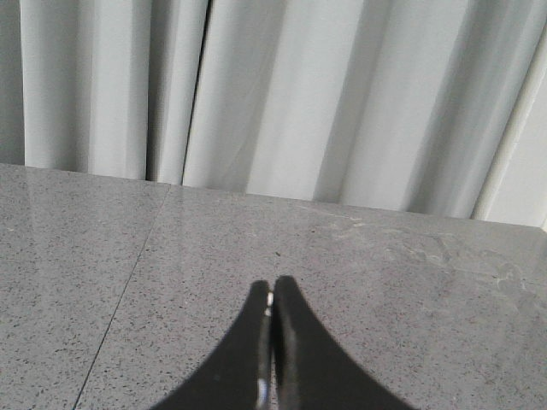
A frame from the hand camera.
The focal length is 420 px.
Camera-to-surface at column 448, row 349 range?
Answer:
~43.1 cm.
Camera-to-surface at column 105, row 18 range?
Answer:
~61.2 cm.
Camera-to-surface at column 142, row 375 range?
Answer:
~34.3 cm.
